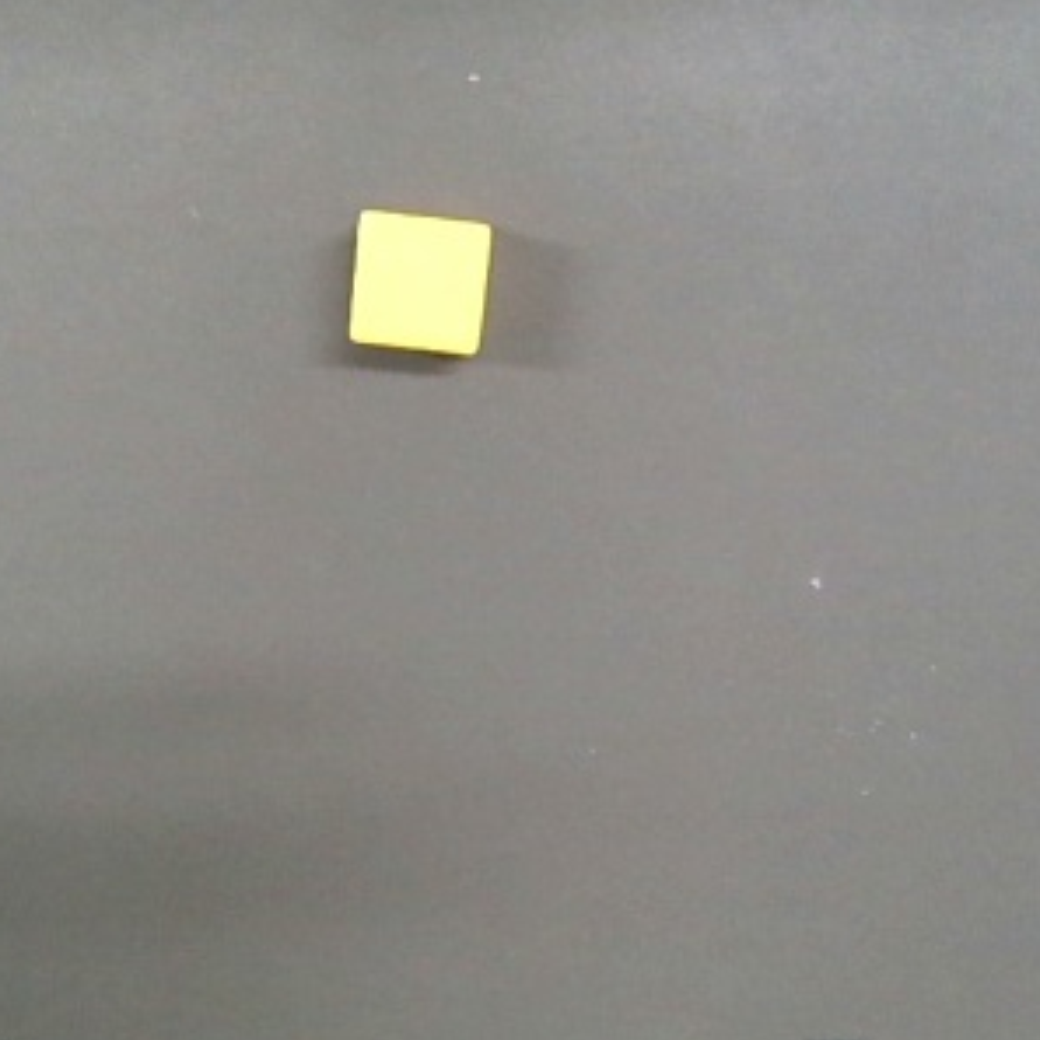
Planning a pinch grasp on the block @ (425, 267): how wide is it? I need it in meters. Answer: 0.050 meters
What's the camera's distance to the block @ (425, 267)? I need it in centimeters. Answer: That's 52.3 centimeters.
